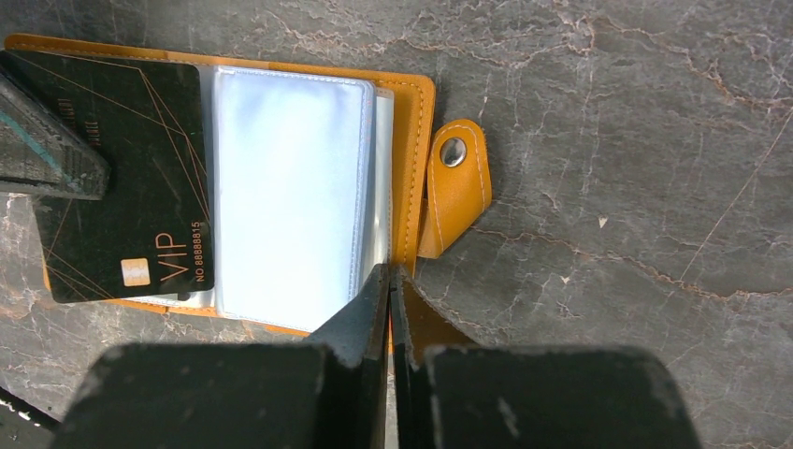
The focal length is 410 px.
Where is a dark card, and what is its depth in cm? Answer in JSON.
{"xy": [124, 242], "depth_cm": 14.3}
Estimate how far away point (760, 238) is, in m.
0.130
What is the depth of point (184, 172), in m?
0.146
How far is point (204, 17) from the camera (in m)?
0.147
